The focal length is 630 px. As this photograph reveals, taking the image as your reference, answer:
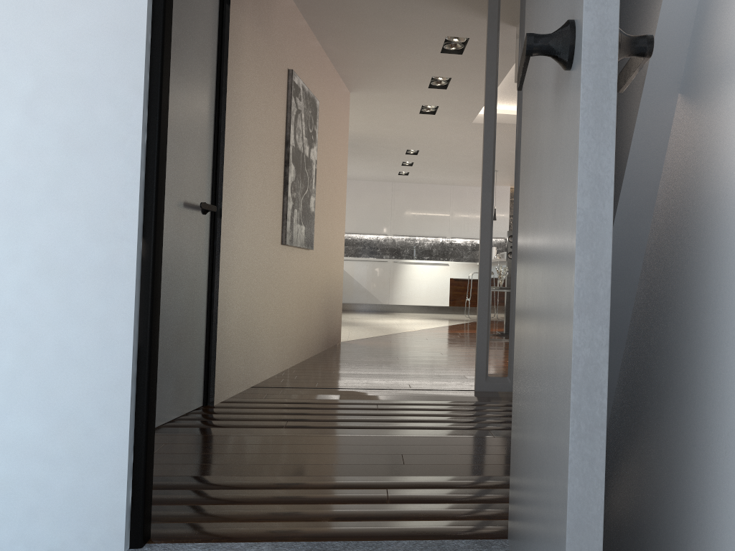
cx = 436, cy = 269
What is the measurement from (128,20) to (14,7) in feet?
0.82

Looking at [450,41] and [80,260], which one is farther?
[450,41]

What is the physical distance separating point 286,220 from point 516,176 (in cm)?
153

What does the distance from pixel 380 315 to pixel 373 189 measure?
2677 millimetres

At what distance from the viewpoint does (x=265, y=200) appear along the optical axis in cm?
380

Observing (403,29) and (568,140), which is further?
(403,29)

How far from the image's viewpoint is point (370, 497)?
1.91m

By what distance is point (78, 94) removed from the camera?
1470mm

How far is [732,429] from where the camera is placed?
693mm

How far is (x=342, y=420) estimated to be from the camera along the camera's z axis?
2898 millimetres

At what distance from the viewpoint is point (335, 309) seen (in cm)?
599

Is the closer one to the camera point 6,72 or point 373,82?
point 6,72

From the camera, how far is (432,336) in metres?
7.23

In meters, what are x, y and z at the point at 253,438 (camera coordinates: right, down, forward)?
(-0.73, 0.68, 2.53)

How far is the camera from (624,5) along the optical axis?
1028 mm

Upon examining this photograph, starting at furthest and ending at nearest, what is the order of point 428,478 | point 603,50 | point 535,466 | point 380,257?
point 380,257, point 428,478, point 535,466, point 603,50

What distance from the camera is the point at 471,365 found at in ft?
16.2

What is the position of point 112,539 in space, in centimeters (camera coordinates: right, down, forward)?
(-76, 63, 147)

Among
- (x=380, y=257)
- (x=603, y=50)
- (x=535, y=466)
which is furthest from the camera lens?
(x=380, y=257)

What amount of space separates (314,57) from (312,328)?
2.12 m

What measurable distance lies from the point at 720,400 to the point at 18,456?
4.92ft

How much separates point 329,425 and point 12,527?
57.2 inches

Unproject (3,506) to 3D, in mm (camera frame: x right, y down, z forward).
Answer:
(-991, 543, 1441)
